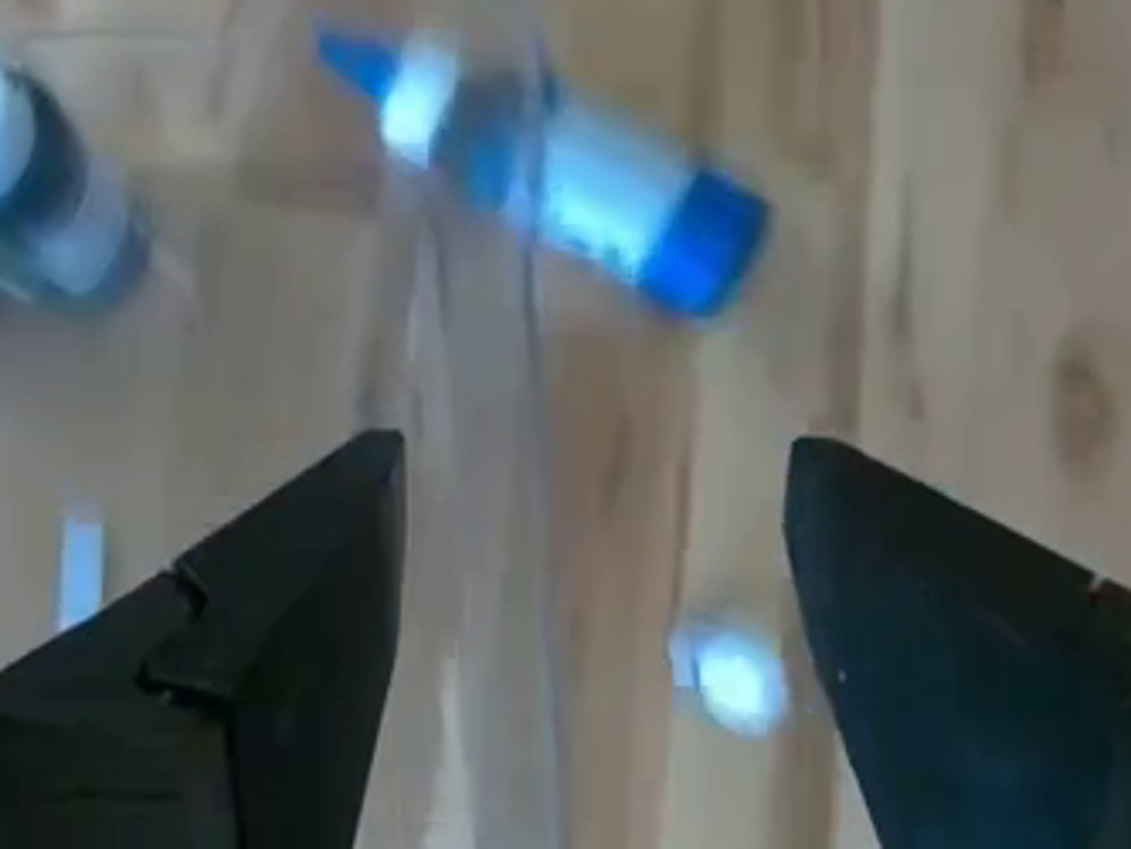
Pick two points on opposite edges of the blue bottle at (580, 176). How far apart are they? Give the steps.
Actual size ≈ 12.7 cm
Opposite edges: (325, 31), (747, 272)
Size in the image = √((747 − 325)² + (272 − 31)²) = 486 px
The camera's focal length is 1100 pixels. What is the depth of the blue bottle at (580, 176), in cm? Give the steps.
Depth = focal length × actual size ÷ size in the image = 1100 × 12.7 ÷ 486 = 28.7 cm
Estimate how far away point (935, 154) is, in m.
0.307
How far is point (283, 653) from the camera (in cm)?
6.5
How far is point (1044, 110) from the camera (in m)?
0.314
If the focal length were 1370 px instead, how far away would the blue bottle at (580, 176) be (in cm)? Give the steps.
Depth = focal length × actual size ÷ size in the image = 1370 × 12.7 ÷ 486 = 35.8 cm
